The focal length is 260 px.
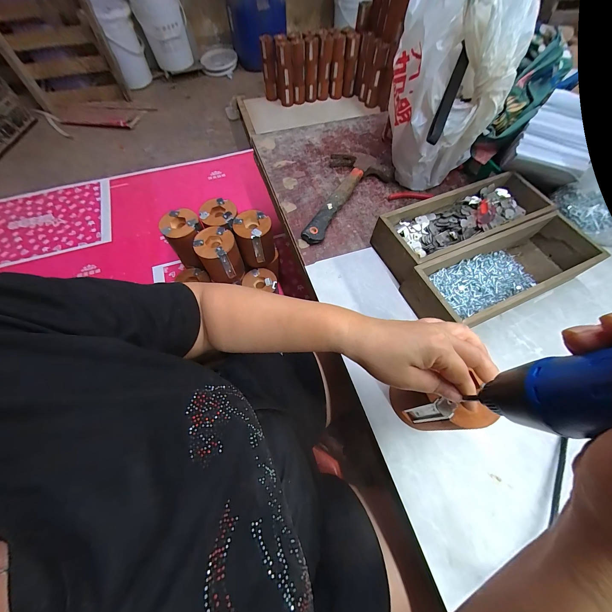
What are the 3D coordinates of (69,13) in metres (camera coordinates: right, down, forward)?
(-1.408, -1.747, 1.542)

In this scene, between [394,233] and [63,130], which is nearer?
[394,233]

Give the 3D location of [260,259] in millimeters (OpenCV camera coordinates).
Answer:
(-103, -105, 587)

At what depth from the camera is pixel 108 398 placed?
0.495 feet

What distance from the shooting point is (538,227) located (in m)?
0.412

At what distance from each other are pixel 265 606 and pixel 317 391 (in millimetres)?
312

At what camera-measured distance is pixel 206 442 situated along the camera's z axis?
18.7cm

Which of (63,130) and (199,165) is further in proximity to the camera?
(63,130)

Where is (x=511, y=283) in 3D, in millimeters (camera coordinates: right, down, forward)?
(319, -36, 403)

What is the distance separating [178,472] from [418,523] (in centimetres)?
26.9

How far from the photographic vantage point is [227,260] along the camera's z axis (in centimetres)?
51.9

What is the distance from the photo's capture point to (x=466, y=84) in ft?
1.293

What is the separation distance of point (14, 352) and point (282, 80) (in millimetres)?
2335

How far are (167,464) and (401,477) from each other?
25.9cm

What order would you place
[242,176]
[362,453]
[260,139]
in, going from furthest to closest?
[242,176] > [260,139] > [362,453]

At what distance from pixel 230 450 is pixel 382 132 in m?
0.731

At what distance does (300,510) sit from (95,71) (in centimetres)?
273.5

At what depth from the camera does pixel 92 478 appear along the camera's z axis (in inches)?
4.97

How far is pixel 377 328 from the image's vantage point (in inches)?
8.85

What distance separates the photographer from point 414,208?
0.415 metres

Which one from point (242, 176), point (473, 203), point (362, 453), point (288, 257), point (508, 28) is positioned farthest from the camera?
point (242, 176)

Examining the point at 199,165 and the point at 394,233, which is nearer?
the point at 394,233

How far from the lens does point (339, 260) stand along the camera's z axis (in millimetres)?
432
